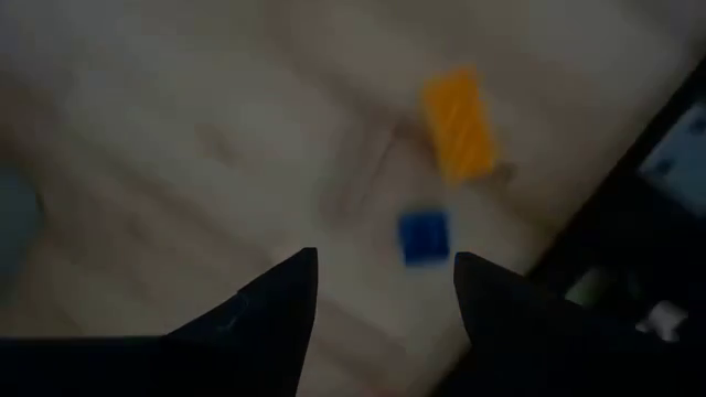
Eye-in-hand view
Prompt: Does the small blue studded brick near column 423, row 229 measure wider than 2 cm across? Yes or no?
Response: Yes

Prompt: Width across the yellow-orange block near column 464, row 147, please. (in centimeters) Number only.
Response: 3.4

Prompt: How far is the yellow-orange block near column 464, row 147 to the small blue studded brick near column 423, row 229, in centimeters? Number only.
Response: 6.1

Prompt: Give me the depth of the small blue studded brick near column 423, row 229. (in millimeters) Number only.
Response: 242

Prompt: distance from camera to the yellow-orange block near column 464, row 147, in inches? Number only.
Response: 9.0

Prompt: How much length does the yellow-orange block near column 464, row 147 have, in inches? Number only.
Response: 2.7

